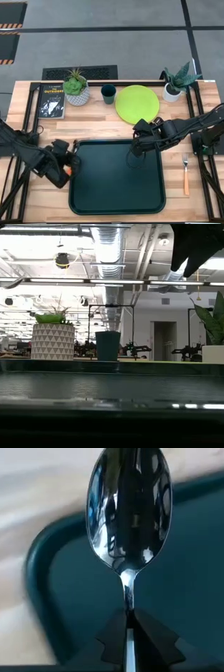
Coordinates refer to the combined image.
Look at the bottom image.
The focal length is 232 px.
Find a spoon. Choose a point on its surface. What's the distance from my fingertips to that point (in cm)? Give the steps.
Where the fingertips would meet: at (129, 619), depth: about 11.0 cm
Spoon: at (128, 509), depth: about 10.1 cm
Forward = object depth - fingertip depth = 10.1 - 11.0 = -0.9 cm
Right of the fingertips: about -0.1 cm
Down from the fingertips: about -5.0 cm
Straight-line distance = sqrt(forward^2 + right^2 + down^2) = sqrt((-0.9)^2 + (-0.1)^2 + (-5.0)^2) = 5.1 cm
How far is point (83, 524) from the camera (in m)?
0.235
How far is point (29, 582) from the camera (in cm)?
20.9
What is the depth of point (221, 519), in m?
0.309
